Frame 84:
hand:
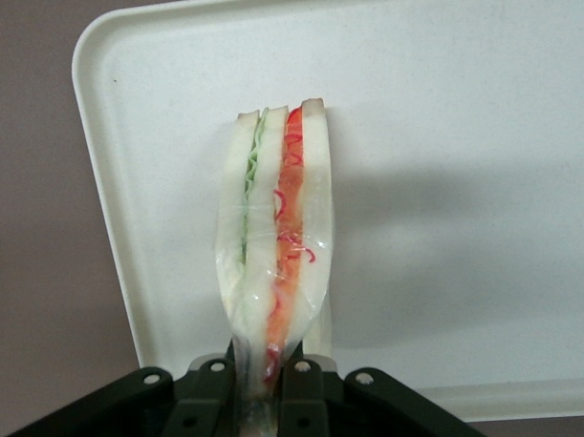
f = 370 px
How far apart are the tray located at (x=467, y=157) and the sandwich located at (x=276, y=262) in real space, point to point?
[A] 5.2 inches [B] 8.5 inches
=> [A]
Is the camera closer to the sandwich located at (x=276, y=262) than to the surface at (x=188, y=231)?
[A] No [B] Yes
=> [B]
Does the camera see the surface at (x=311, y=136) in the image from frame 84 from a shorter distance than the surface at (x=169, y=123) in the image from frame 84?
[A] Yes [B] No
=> [A]
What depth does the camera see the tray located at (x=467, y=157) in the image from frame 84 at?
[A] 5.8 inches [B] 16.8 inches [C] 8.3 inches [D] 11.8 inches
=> [C]
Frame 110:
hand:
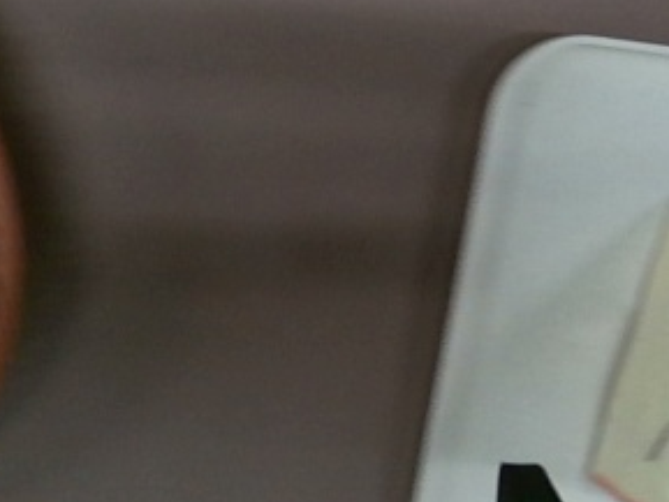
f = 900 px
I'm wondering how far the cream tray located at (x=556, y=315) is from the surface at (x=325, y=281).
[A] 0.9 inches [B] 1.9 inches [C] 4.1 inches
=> [C]
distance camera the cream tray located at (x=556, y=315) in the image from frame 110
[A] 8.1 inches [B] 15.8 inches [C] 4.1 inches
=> [B]
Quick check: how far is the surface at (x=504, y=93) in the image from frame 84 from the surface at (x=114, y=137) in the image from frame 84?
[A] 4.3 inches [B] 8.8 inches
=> [B]
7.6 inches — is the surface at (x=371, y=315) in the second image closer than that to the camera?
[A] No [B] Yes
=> [A]
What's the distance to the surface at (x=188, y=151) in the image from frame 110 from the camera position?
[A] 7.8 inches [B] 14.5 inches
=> [B]
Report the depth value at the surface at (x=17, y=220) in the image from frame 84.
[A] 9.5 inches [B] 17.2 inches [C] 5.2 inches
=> [A]
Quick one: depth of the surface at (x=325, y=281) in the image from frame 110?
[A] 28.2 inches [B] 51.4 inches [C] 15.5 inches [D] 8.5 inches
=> [C]
